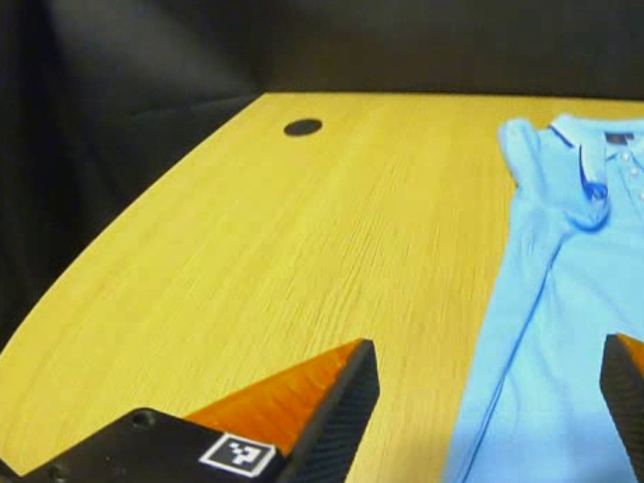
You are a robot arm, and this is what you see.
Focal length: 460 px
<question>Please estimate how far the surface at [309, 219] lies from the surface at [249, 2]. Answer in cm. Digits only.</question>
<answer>41.6</answer>
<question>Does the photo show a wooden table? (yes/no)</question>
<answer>yes</answer>
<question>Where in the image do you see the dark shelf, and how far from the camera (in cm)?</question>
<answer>dark shelf not visible</answer>
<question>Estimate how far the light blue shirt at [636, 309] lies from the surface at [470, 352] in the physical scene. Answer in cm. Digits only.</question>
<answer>12.6</answer>
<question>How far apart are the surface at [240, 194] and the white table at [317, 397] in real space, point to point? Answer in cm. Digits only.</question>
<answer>not visible</answer>
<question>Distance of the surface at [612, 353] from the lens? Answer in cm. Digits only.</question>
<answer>12.3</answer>
